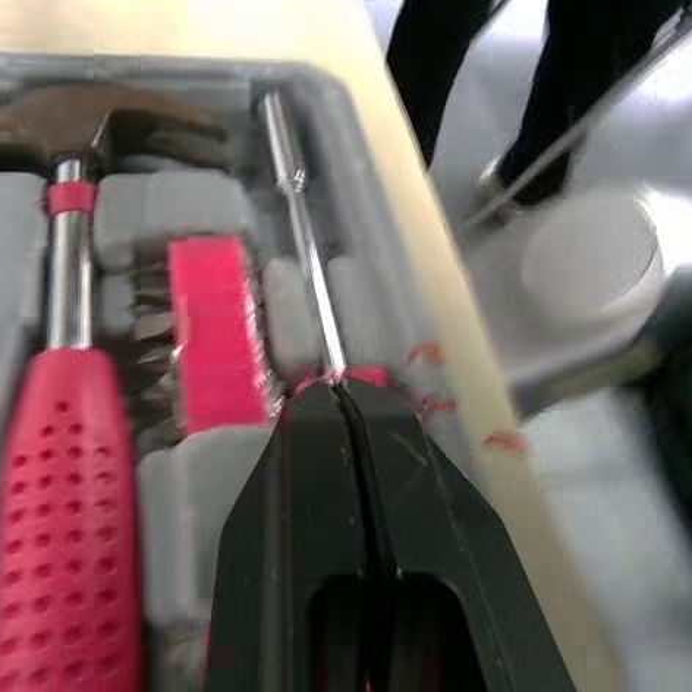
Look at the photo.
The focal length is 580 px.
the screwdriver near (304, 238) distance to camera - 129 millimetres
the hammer near (63, 474) distance to camera - 95 millimetres
the pink bit holder near (216, 333) distance to camera - 112 millimetres
width (the pink bit holder near (216, 333)) - 17 millimetres
